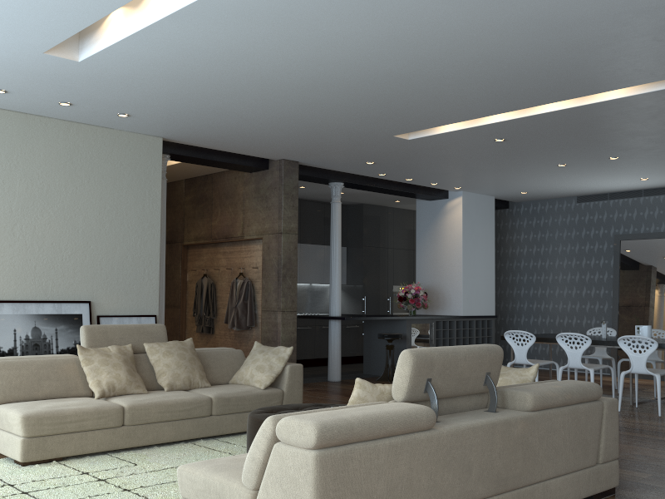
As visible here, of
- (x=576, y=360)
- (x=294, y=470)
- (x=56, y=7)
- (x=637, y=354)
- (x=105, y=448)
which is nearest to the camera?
(x=294, y=470)

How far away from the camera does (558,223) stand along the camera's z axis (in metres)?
13.0

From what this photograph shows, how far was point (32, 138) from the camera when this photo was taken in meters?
7.31

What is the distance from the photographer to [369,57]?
556 cm

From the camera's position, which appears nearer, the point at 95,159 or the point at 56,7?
the point at 56,7

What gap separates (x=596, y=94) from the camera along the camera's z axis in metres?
6.79

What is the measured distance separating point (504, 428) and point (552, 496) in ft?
2.01

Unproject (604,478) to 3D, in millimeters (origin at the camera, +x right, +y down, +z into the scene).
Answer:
(1632, 1373, 4440)

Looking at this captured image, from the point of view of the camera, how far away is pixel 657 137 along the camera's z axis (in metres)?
8.20

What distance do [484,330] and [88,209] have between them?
7.40 m

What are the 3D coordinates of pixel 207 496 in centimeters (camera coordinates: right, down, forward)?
(-57, 113, 336)

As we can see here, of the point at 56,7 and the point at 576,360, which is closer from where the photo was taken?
the point at 56,7

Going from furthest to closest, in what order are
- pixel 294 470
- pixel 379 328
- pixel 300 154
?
pixel 379 328 → pixel 300 154 → pixel 294 470

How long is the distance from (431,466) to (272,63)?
3516 mm

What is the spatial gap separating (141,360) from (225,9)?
123 inches

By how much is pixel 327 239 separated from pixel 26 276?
7184 millimetres

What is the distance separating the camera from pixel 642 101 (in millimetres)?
6750

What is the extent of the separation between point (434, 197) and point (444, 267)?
1.19 meters

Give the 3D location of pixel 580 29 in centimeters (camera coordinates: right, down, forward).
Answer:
(166, -147, 497)

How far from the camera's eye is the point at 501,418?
375 centimetres

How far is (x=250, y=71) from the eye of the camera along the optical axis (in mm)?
5921

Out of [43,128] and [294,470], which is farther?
[43,128]

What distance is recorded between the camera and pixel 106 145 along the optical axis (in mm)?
7867
